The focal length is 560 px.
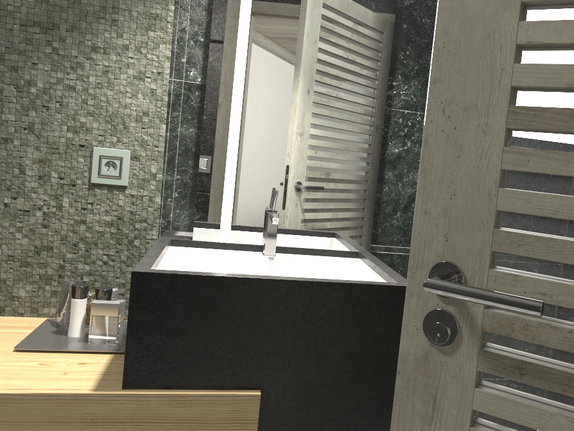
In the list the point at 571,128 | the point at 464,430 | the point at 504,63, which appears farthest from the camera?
the point at 464,430

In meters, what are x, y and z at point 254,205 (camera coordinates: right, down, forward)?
(-0.12, -0.04, 2.15)

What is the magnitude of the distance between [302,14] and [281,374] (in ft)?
4.22

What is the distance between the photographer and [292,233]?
7.15 feet

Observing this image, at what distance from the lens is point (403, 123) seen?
2216mm

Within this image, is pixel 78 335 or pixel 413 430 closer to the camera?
pixel 413 430

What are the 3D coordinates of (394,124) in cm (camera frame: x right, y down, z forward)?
(43, -36, 221)

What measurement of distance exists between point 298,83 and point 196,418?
1.20 metres

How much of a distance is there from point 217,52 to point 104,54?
1.29 feet

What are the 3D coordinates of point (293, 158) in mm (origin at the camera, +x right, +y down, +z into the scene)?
(25, -217, 2145)

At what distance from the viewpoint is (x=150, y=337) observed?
1.59 metres

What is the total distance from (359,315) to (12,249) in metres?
1.27

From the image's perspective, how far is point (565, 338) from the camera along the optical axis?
31.4 inches

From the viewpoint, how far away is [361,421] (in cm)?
168

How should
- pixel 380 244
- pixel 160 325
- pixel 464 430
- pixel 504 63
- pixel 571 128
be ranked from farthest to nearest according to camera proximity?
pixel 380 244, pixel 160 325, pixel 464 430, pixel 504 63, pixel 571 128

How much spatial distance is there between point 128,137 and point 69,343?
0.73 m

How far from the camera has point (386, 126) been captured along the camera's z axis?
2.21 meters

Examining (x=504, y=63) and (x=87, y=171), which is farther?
(x=87, y=171)

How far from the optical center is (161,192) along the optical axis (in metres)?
2.16

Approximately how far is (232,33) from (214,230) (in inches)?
28.5

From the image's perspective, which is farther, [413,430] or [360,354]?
[360,354]

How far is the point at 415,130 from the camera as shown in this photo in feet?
7.30

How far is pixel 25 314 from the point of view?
7.11 feet
